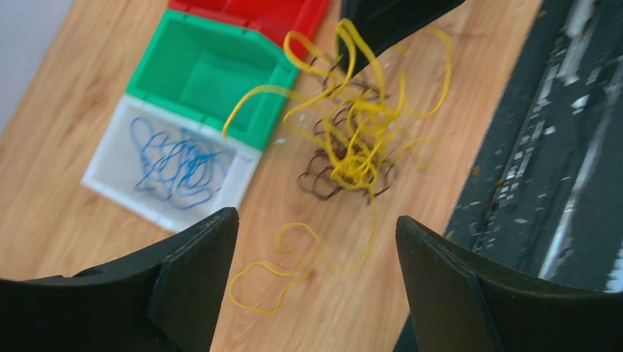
Question: left/right distance from the fingertips to the green plastic bin located at (211, 59)
Measure in m.
Answer: left 0.160

Question: How far should the end effector advance along its axis to be level with the white plastic bin located at (174, 172), in m? Just the number.
Answer: 0.200

Question: Please check if the fingers are aligned to the red plastic bin located at (273, 17) within 0.05 m.
Answer: no

Question: Suppose you drive the end effector forward by 0.8 m. Would you still come up short of the red plastic bin located at (273, 17)?
Answer: no

Question: Would moving the gripper 0.18 m in its pointing direction leave it still before the green plastic bin located at (211, 59)?
Answer: yes

Question: Measure the sideways offset of the white plastic bin located at (174, 172) from the jaws. Measure in m.
Answer: left 0.199

